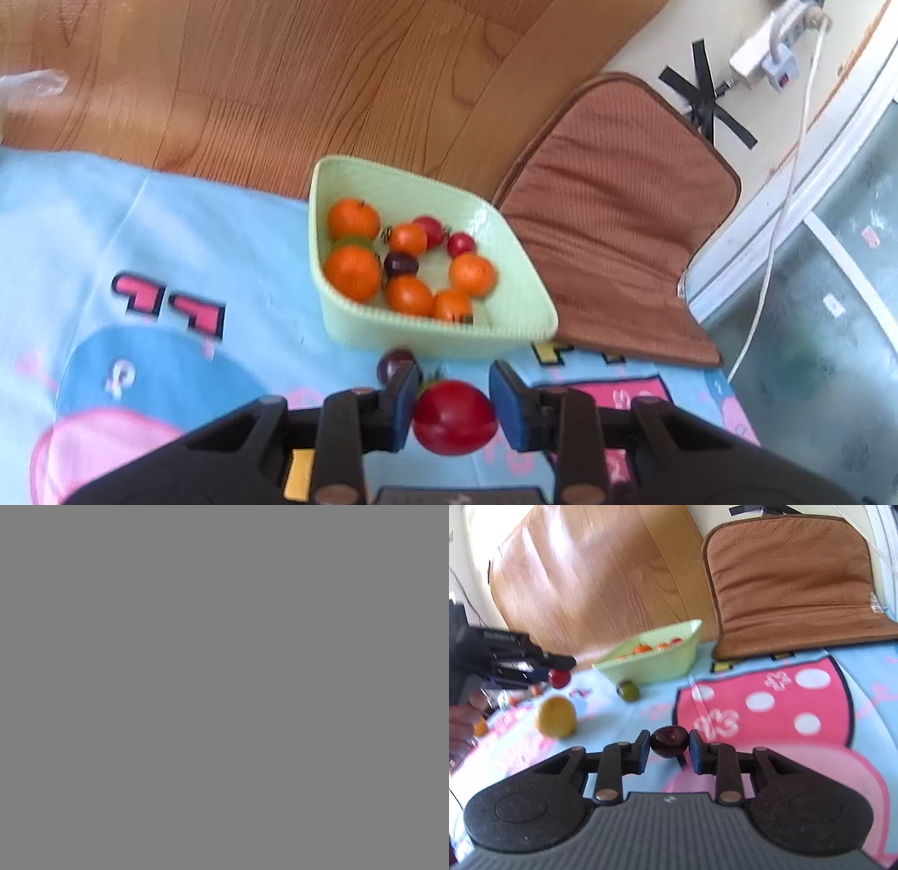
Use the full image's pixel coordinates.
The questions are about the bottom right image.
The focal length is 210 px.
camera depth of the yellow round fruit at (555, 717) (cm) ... 24.1
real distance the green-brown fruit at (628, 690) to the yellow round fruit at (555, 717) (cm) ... 10.5
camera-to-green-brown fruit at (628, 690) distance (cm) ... 28.0
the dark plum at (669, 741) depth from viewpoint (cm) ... 12.8
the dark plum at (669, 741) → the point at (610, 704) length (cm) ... 19.5
